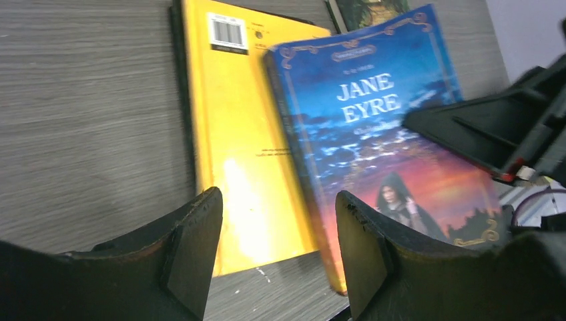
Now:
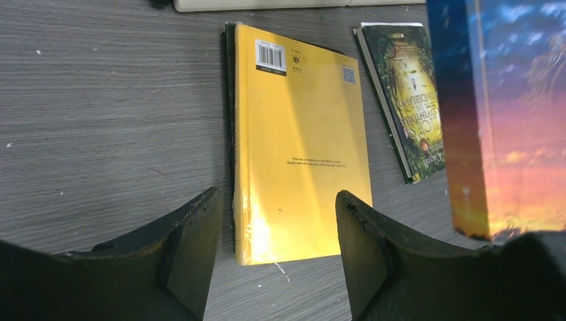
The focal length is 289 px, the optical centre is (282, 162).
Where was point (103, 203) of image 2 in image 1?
[39, 224]
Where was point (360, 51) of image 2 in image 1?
[333, 19]
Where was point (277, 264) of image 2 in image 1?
[254, 267]
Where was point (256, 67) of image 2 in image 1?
[211, 46]
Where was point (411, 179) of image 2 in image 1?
hidden
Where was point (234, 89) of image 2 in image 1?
[188, 74]
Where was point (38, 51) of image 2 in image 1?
out of view
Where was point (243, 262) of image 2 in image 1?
[214, 273]
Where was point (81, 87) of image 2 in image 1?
out of view
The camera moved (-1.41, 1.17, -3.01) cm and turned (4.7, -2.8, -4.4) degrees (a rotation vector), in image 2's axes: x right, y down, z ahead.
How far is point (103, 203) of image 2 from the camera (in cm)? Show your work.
Match in image 1: (39, 224)
Lens distortion: small
Without the rotation = (39, 224) rotated by (-4.7, 2.8, 4.4) degrees = (53, 228)
Parallax in x = 53 − 103 = -50 px
Pixels from centre = 53 − 282 = -229 px
Depth = (focal length × move right − pixels from centre × move ahead) ÷ parallax = (289 × (-1.41) − (-229) × (-3.01)) ÷ (-50) = (-407.49 − 689.29) ÷ (-50) = -1096.78 ÷ (-50) = 21.9 cm
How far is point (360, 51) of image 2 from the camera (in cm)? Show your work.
Match in image 1: (333, 19)
Lens distortion: small
Without the rotation = (333, 19) rotated by (-4.7, 2.8, 4.4) degrees = (355, 51)
Parallax in x = 355 − 360 = -5 px, too small to triangulate
Estimated depth ≈ 38.6 cm
